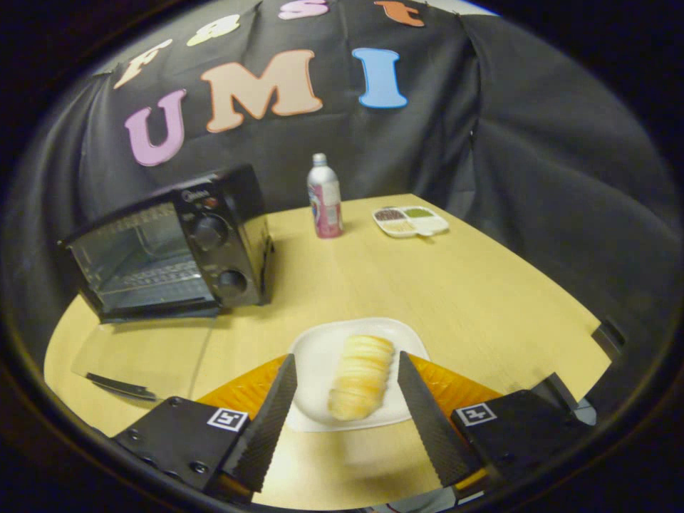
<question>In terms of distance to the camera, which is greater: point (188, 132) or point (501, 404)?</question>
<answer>point (188, 132)</answer>
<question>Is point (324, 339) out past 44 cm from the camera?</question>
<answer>no</answer>
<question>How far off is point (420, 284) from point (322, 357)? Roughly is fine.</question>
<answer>roughly 19 cm</answer>
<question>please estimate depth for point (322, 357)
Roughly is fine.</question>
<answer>roughly 23 cm</answer>
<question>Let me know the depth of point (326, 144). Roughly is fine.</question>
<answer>roughly 63 cm</answer>
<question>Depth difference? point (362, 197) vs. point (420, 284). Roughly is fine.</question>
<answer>roughly 41 cm</answer>
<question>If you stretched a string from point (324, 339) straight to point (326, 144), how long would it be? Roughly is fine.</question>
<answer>roughly 63 cm</answer>
